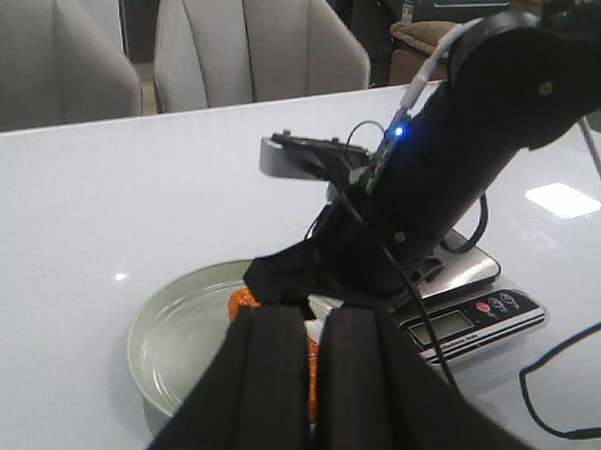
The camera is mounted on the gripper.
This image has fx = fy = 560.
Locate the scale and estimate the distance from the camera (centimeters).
x=473, y=303, 49cm
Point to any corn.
I can't find the corn in this picture.
